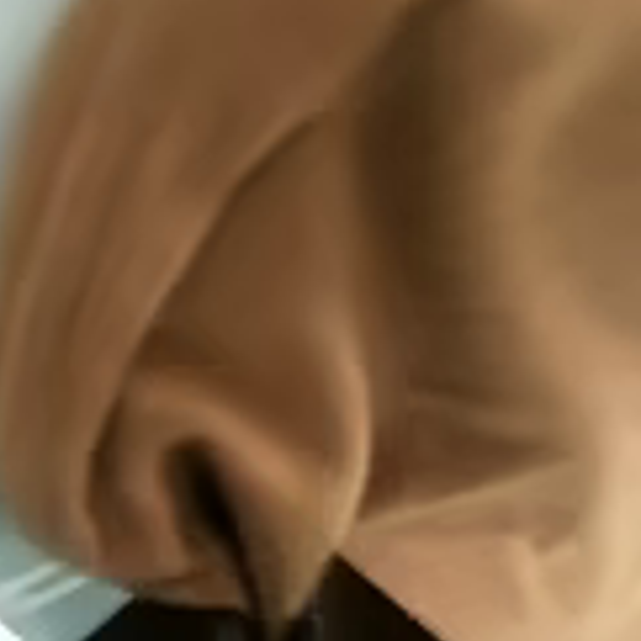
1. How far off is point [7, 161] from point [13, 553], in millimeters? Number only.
57
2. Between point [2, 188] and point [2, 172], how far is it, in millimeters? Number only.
2
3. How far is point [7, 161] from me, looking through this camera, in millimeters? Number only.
147
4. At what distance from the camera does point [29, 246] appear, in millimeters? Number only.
152
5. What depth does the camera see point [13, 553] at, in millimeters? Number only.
174
